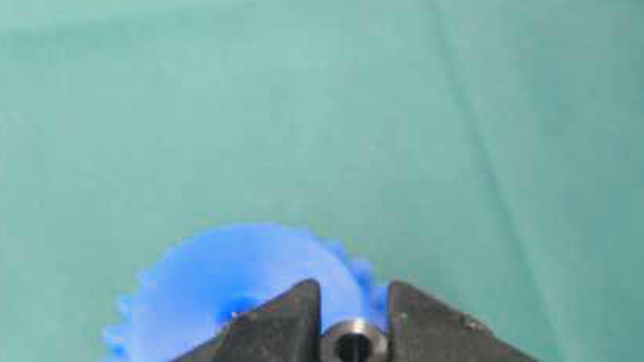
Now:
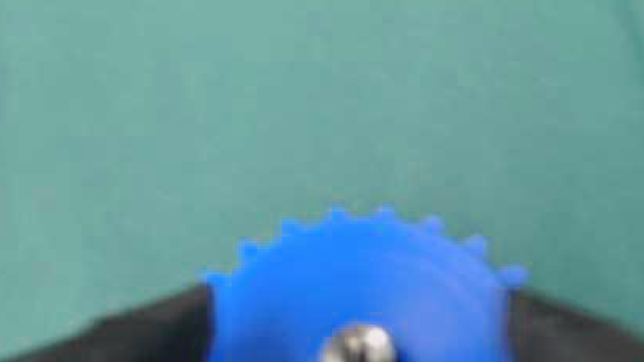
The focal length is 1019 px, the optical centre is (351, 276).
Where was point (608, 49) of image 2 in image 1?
[447, 116]
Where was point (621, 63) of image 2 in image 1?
[456, 126]
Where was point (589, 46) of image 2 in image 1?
[433, 114]
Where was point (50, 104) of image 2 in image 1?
[27, 164]
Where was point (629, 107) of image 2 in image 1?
[461, 157]
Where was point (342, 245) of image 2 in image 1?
[234, 241]
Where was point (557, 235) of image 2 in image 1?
[405, 249]
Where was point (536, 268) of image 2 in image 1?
[390, 272]
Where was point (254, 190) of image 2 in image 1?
[181, 222]
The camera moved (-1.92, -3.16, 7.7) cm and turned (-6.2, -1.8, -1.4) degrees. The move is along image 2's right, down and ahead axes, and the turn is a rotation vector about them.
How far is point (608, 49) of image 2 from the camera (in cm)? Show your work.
In image 1: (447, 116)
Lens distortion: small
Without the rotation = (447, 116) rotated by (6.2, 1.8, 1.4) degrees = (487, 3)
Shift in x = 487 − 608 = -121 px
Pixels from centre = 487 − 351 = 136 px
Depth = (focal length × move right − pixels from centre × move ahead) ÷ shift = (1019 × (-1.92) − 136 × 7.7) ÷ (-121) = (-1956.48 − 1047.2) ÷ (-121) = -3003.68 ÷ (-121) = 24.8 cm
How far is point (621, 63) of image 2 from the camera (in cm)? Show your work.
In image 1: (456, 126)
Lens distortion: small
Without the rotation = (456, 126) rotated by (6.2, 1.8, 1.4) degrees = (496, 13)
Shift in x = 496 − 621 = -125 px
Pixels from centre = 496 − 351 = 145 px
Depth = (focal length × move right − pixels from centre × move ahead) ÷ shift = (1019 × (-1.92) − 145 × 7.7) ÷ (-125) = (-1956.48 − 1116.5) ÷ (-125) = -3072.98 ÷ (-125) = 24.6 cm
